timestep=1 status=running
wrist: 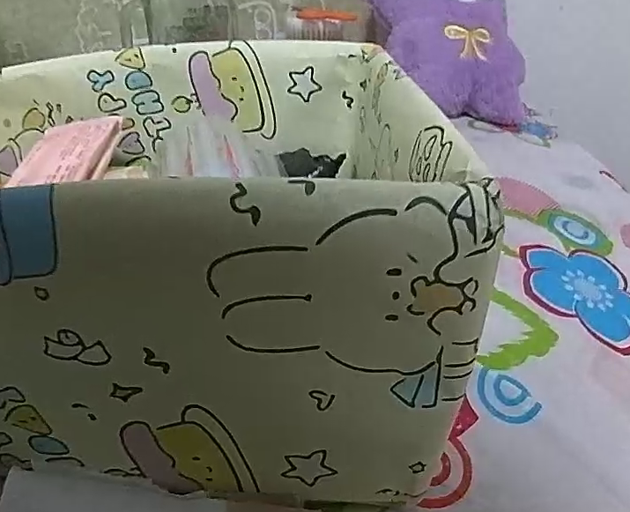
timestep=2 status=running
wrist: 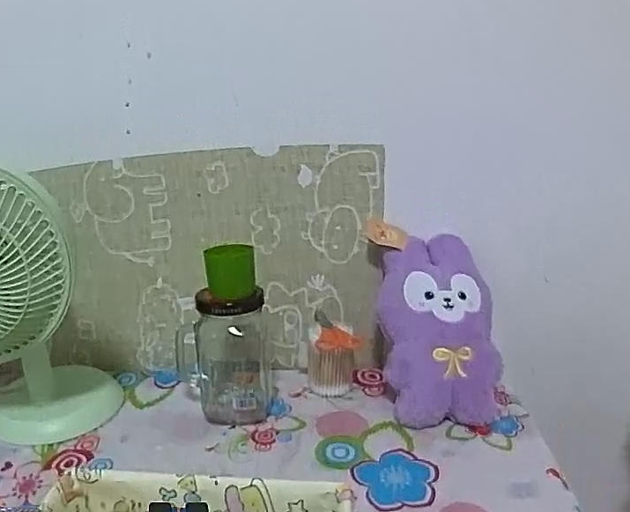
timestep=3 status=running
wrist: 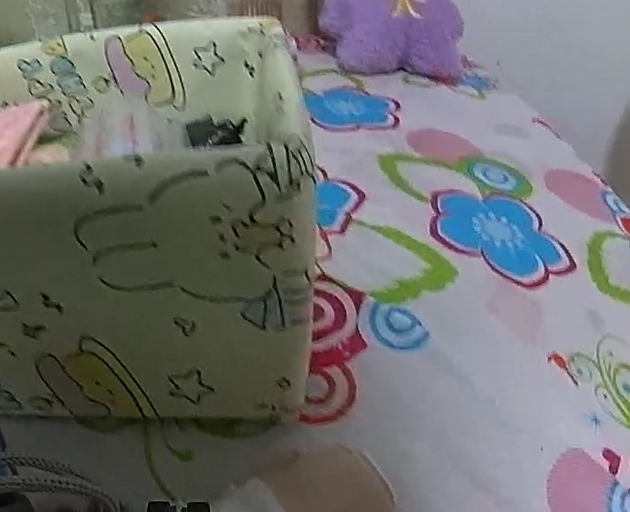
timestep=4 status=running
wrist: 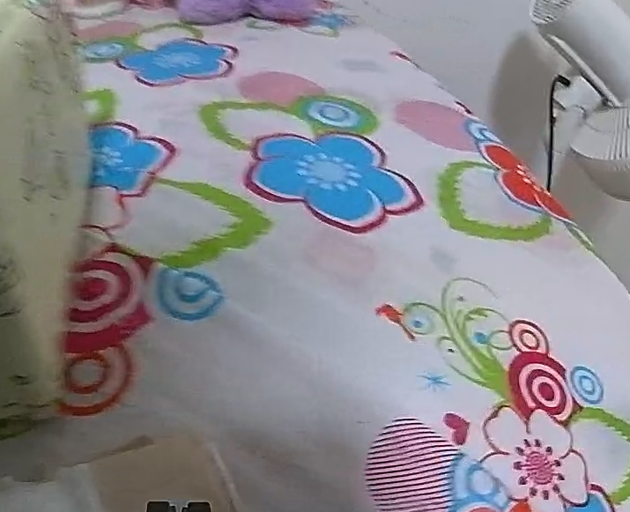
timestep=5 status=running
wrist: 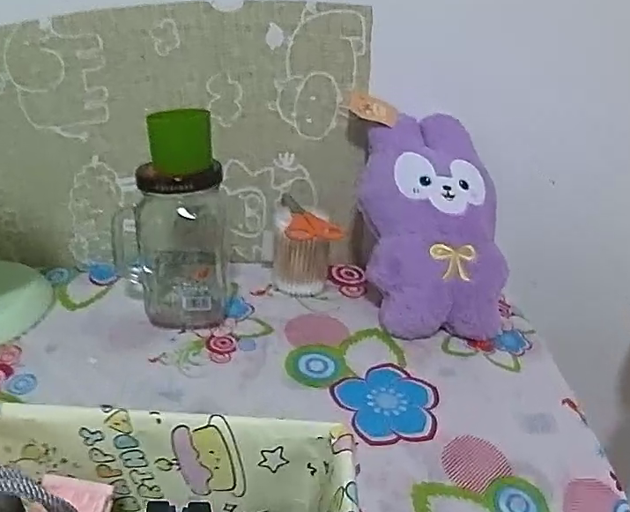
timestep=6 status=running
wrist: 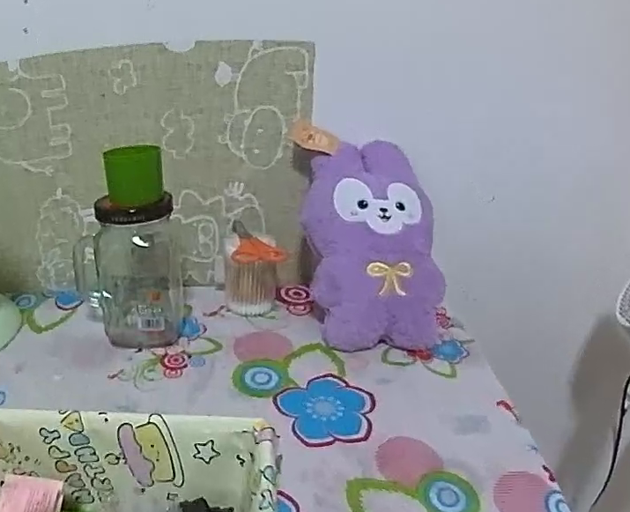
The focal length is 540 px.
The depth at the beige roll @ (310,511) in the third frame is 5.5 in.
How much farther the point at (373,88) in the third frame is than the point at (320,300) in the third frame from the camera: 8.7 in.
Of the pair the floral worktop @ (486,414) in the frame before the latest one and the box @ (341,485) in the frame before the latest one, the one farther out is the floral worktop.
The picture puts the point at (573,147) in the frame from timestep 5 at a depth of 23.1 in.
